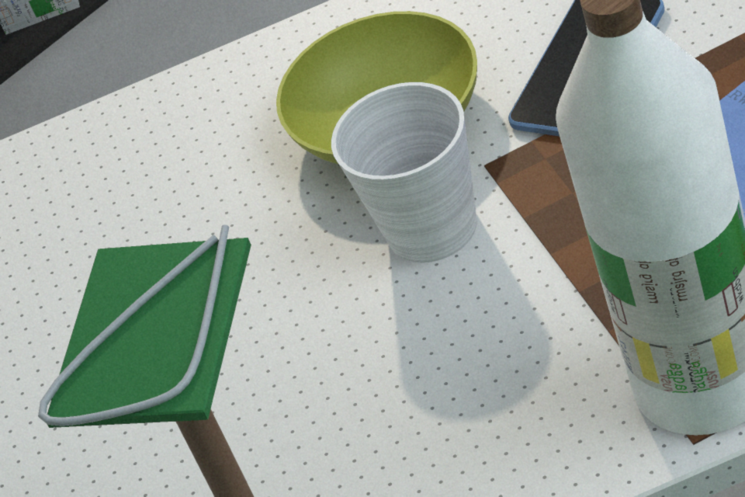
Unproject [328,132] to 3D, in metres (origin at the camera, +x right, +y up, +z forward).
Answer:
(-0.031, 0.083, 1.616)

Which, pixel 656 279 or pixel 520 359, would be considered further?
pixel 520 359

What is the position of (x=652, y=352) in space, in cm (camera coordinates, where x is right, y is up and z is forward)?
(16.2, -6.0, 130.5)

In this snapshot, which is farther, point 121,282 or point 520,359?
point 520,359

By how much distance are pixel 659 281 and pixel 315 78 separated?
454mm

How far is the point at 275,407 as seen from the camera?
1.458 meters

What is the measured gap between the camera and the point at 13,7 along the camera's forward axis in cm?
280.3

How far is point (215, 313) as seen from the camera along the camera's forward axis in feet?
3.898

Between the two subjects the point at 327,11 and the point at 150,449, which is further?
the point at 327,11

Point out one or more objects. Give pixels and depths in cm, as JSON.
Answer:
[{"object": "bottle", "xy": [660, 216], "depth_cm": 121.7}]

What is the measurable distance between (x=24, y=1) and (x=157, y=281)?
164.9cm

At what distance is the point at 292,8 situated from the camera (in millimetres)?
2729

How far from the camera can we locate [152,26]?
2777mm

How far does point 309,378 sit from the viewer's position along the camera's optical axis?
57.76 inches

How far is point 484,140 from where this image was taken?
1.578 metres

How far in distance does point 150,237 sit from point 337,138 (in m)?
0.192

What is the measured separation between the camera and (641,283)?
1260 millimetres

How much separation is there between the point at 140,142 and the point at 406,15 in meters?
0.220
